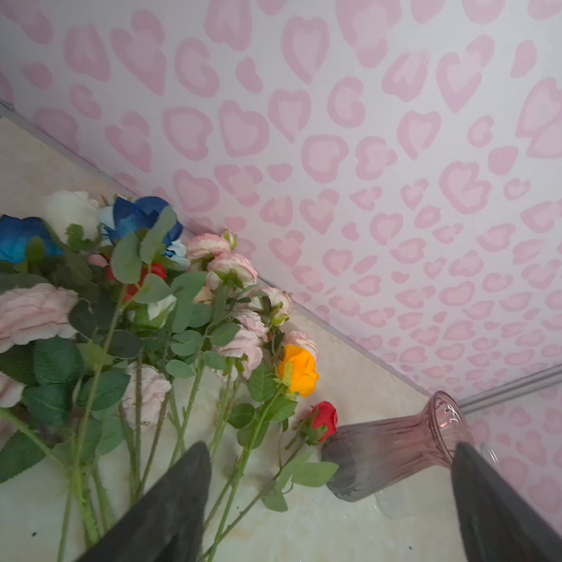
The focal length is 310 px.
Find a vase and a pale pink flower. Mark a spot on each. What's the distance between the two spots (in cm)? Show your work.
Vase: at (429, 432), depth ≈ 39.3 cm
Pale pink flower: at (26, 314), depth ≈ 25.4 cm
Difference in the image plane ≈ 40.0 cm
Depth difference = 39.3 - 25.4 = 13.9 cm
Straight-line distance = sqrt(difference in the image plane^2 + depth difference^2) = sqrt(40.0^2 + 13.9^2) = 42.3 cm
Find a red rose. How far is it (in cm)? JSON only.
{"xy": [132, 289], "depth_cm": 29.4}
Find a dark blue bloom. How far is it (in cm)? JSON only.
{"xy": [1, 242], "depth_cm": 29.6}
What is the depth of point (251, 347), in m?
0.433
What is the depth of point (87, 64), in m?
0.396
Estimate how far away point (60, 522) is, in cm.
27.3
